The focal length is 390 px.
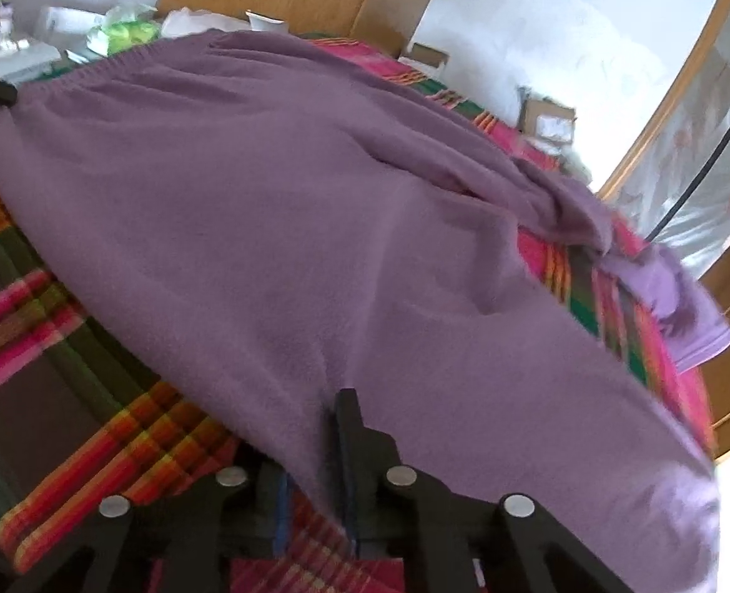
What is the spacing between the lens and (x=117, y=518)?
56 mm

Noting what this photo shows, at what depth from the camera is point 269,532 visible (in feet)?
0.210

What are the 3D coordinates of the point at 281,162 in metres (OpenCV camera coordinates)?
(-0.046, -0.077, 0.208)

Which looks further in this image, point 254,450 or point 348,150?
point 348,150

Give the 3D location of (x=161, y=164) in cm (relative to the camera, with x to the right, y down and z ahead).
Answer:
(-10.6, -7.1, 17.4)

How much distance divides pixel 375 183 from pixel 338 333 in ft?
0.395

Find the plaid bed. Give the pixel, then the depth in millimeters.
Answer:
[29,336], 103 millimeters

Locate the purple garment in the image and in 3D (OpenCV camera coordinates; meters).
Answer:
(321, 211), at (-0.022, -0.044, 0.194)

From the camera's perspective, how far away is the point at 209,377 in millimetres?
107

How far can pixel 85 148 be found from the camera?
0.160 meters

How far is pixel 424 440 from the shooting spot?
0.139m

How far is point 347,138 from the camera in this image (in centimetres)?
25.5

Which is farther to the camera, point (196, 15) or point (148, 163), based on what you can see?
point (196, 15)

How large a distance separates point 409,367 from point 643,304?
1.245ft

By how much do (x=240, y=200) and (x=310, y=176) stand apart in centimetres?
4.9

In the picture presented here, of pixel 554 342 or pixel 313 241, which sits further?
pixel 554 342

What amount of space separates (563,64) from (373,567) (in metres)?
1.577

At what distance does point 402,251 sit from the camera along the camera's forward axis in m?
0.203

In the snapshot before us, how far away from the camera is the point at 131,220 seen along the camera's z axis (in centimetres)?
14.4
